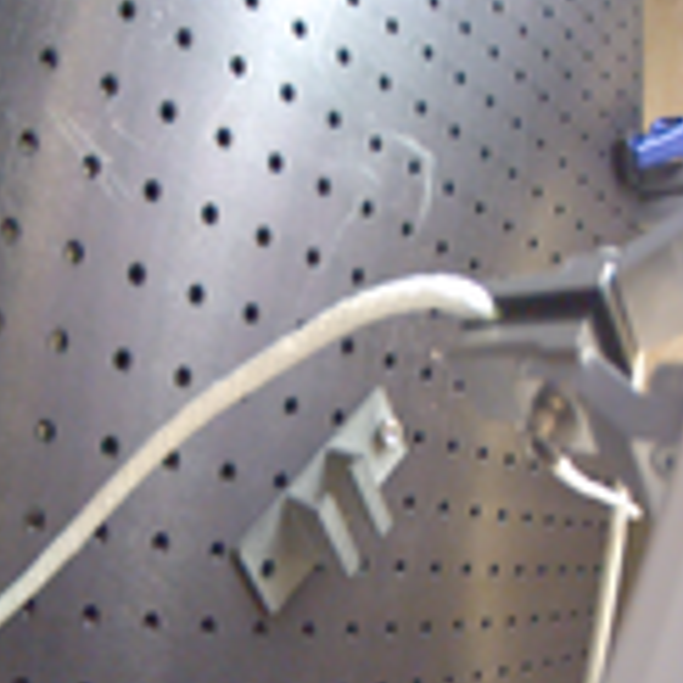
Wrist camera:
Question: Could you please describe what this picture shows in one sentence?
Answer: A pale cable or cord stretches across a metal surface full of small holes, with a grey pronged bracket fixed to the surface and part of a gripper at the right.

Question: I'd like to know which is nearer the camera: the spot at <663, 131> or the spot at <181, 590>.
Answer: The spot at <181, 590>.

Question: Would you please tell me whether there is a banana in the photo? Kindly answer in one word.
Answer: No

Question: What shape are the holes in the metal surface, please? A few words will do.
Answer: Small and round

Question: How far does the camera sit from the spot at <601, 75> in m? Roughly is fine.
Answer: 0.40 m.

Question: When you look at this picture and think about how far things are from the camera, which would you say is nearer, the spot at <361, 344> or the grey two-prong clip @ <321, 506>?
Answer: The grey two-prong clip @ <321, 506>.

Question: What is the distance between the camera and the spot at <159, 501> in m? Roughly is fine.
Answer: 0.22 m.

